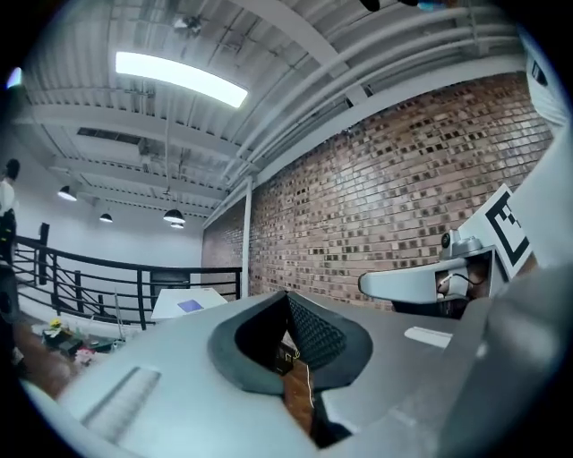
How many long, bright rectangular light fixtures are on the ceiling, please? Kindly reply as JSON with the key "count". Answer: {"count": 1}
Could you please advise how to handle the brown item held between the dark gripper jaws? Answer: Keep a gentle but steady grip on it, and support it from below before opening the jaws.
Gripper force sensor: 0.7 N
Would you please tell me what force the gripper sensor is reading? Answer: It reads 0.7 N.
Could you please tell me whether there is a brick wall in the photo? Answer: Yes, there is a brick wall on the right side.
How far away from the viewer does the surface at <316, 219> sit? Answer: The surface at <316, 219> sits about 4.2 feet away.
